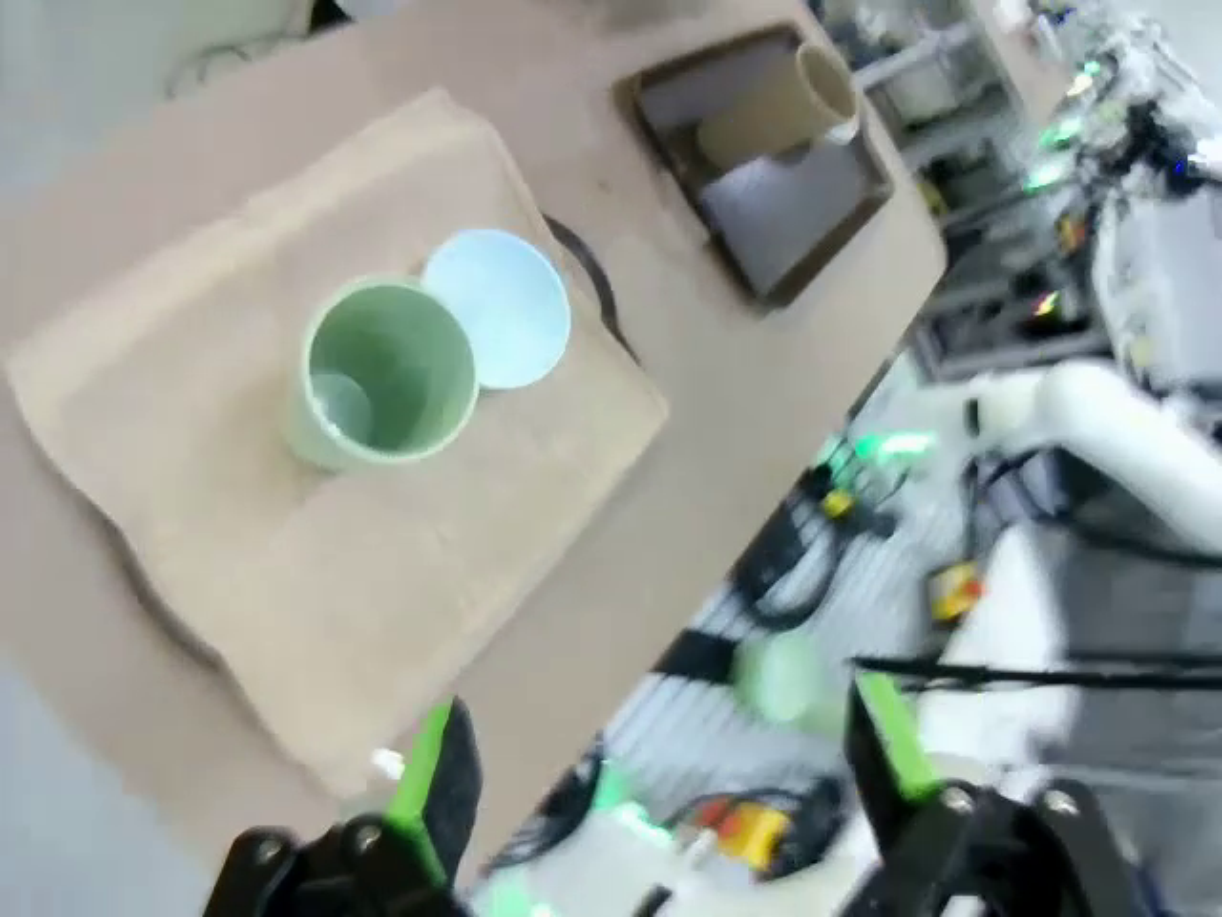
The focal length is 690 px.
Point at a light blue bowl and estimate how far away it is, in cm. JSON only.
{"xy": [499, 285], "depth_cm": 47.2}
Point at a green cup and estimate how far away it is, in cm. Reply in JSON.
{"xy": [384, 383], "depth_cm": 42.0}
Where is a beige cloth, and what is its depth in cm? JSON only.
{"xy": [346, 593], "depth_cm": 43.9}
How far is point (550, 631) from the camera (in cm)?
53.9
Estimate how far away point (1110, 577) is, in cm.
310.9
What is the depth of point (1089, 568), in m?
3.23
